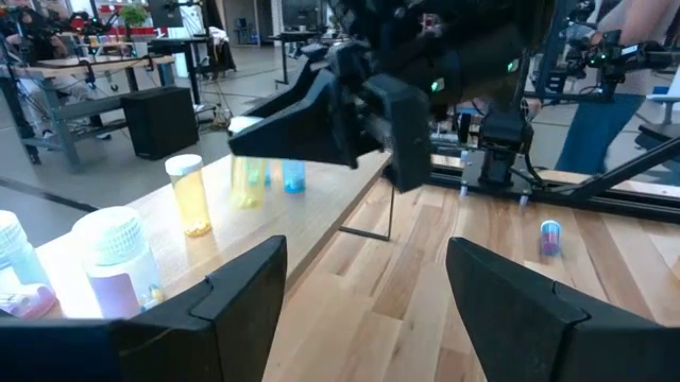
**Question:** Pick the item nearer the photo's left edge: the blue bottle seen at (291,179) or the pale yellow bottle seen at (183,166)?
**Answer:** the pale yellow bottle

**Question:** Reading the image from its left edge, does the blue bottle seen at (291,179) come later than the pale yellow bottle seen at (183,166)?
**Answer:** yes

